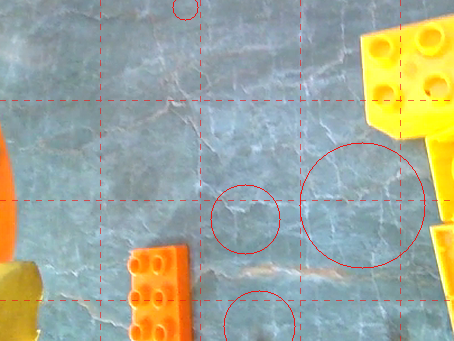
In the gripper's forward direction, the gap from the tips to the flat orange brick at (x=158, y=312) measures 83 mm.
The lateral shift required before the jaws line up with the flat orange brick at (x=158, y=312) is 51 mm to the left.
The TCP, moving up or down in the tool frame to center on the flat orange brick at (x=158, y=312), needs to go 108 mm down.
